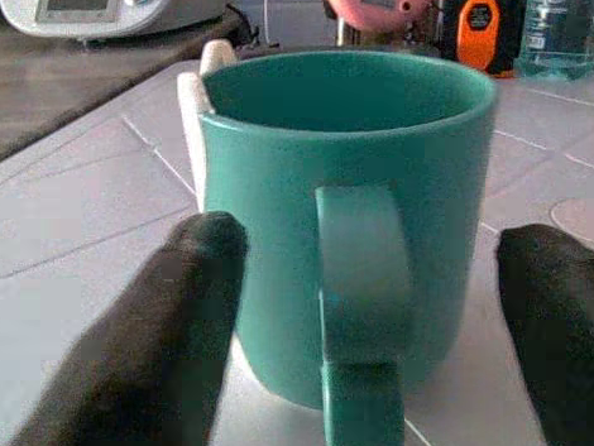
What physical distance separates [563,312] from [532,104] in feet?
1.311

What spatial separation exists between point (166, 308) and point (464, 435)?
4.67 inches

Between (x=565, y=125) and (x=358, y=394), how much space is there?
13.93 inches

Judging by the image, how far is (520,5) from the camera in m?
0.465

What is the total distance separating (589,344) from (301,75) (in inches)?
5.52

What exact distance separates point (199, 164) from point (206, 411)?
0.251 ft

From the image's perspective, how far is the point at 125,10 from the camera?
67.2cm

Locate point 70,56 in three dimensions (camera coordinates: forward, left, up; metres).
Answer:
(0.657, 0.284, 0.210)

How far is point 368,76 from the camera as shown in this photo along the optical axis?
0.610 feet

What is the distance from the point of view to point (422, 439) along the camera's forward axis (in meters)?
0.151

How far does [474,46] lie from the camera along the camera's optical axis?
475 mm

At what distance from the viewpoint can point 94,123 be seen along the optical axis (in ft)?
1.408

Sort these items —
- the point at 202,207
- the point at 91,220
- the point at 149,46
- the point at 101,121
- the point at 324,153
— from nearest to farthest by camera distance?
the point at 324,153 → the point at 202,207 → the point at 91,220 → the point at 101,121 → the point at 149,46

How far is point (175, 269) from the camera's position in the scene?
7.7cm

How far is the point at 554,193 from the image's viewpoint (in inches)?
11.03

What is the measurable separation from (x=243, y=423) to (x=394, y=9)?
0.470 metres

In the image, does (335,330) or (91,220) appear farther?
(91,220)

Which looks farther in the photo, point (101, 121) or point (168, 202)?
point (101, 121)

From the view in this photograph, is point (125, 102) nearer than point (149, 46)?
Yes

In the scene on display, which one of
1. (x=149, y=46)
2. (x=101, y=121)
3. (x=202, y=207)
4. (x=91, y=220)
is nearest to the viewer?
(x=202, y=207)

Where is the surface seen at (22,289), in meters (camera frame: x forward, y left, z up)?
(0.228, 0.118, -0.029)

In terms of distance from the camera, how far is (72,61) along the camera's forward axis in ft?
2.059

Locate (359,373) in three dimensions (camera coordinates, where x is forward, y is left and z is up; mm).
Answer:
(90, -11, -26)
